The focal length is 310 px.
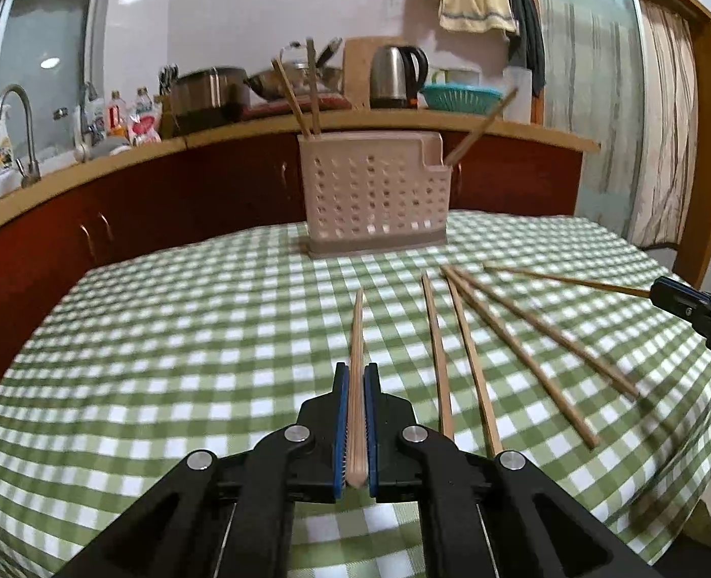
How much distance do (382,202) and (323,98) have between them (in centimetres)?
64.9

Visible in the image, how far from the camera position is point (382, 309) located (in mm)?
283

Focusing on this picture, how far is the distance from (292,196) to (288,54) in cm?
45.5

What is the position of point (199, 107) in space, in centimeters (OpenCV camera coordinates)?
(-50.6, -59.3, 79.5)

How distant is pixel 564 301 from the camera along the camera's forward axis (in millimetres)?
280

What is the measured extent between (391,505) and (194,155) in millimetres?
951

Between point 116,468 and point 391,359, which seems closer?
point 116,468

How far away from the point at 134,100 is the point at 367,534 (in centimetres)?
140.0

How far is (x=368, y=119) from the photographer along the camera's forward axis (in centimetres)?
64.8

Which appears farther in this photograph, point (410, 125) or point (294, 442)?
point (410, 125)

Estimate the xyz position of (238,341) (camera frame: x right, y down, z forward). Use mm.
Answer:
(-98, 43, 247)

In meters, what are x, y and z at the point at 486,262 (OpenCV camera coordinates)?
(0.163, -0.033, 0.362)

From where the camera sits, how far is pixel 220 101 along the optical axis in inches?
32.31

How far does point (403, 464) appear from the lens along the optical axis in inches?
2.58

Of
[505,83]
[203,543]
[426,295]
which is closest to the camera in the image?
[203,543]

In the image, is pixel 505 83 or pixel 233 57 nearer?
pixel 505 83

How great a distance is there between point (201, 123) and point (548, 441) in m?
1.115

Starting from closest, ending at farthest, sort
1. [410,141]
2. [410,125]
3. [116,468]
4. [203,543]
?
[203,543], [116,468], [410,141], [410,125]

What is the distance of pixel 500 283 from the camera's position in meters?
0.317

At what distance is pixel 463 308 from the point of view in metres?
0.274

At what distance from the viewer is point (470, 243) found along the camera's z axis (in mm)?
416

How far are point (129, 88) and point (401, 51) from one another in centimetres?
120.6

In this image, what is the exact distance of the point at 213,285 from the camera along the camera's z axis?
0.331 metres
